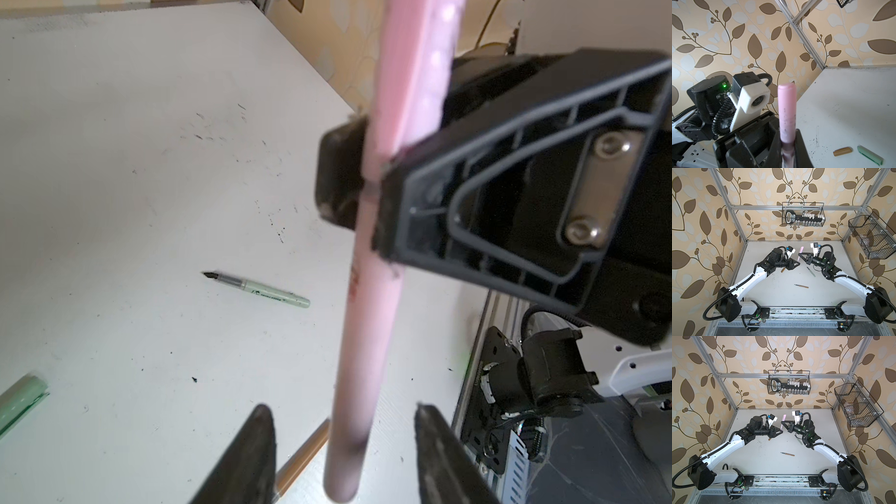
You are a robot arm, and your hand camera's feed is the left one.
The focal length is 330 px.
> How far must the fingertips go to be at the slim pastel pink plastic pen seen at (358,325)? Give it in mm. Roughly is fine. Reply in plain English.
The slim pastel pink plastic pen seen at (358,325) is 43mm away.
